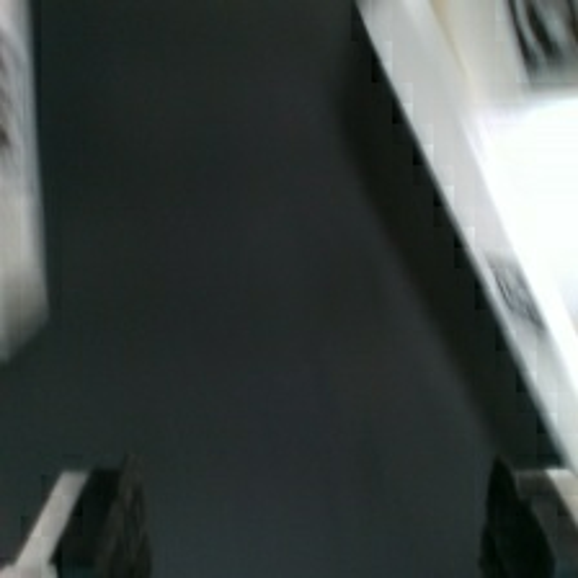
is the point at column 45, row 101 further away than 0.2 m from cam
Format: JSON
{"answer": false}
What distance is the point at column 470, row 476 from the camera at? (in m) Round it. Format: JSON
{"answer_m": 0.19}
What's the camera depth reading for the point at column 522, row 127? (in m) Round it. Format: JSON
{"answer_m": 0.17}
Please report the distance between the lens and the point at column 538, row 37. (in m) Round it. Format: JSON
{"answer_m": 0.16}
Guess how far the point at column 295, row 437 is from the lens. (in m) Round it. Format: JSON
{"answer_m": 0.17}
What's the depth of the point at column 169, row 525 in this frame? (in m) Round it. Format: JSON
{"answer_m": 0.17}
How far into the scene is the point at column 89, row 96, counting from the camera? (in m) Round it. Format: JSON
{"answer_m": 0.14}
